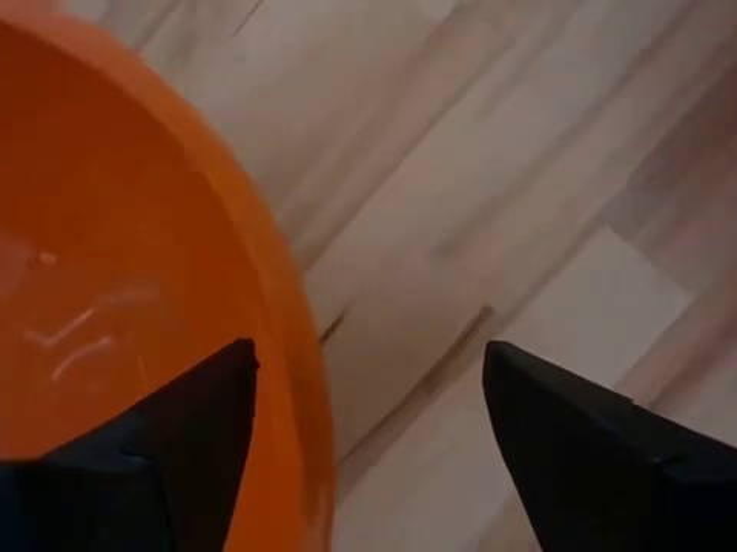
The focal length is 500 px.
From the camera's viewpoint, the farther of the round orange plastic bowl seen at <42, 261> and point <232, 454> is the round orange plastic bowl seen at <42, 261>.
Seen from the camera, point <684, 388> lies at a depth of 187 millimeters.
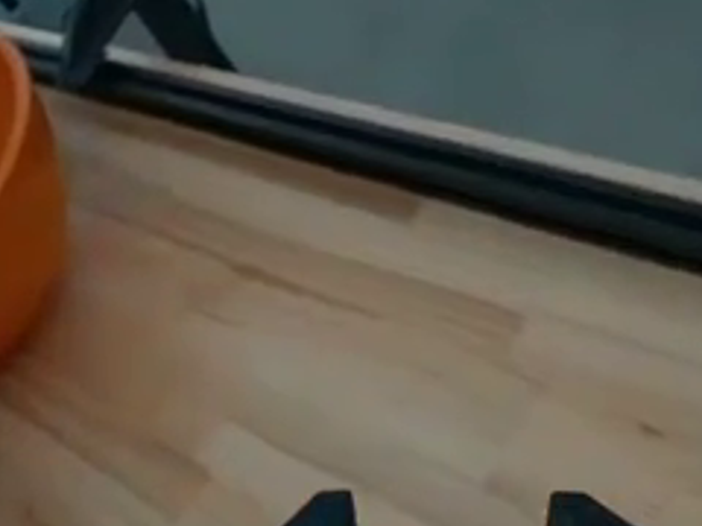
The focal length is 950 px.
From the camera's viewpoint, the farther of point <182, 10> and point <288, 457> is point <182, 10>.
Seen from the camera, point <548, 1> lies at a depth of 1763 millimeters.
